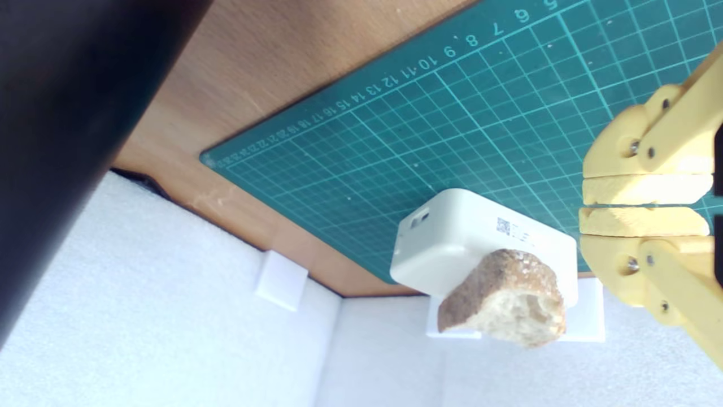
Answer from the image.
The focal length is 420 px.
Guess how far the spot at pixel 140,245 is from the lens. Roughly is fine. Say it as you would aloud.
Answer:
Twenty inches.
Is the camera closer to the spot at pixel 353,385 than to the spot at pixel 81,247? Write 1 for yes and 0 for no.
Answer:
0
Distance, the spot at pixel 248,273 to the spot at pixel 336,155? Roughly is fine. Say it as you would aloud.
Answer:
Twelve inches.
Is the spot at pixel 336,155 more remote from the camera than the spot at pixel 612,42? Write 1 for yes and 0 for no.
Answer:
1
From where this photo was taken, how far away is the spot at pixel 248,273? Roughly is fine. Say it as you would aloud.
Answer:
Twenty-four inches.
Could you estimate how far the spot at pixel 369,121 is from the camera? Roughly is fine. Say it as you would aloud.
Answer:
Thirteen inches.
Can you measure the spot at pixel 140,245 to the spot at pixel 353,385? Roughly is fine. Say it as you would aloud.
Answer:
Fourteen inches.
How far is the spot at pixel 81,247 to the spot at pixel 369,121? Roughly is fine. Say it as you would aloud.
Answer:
Fourteen inches.
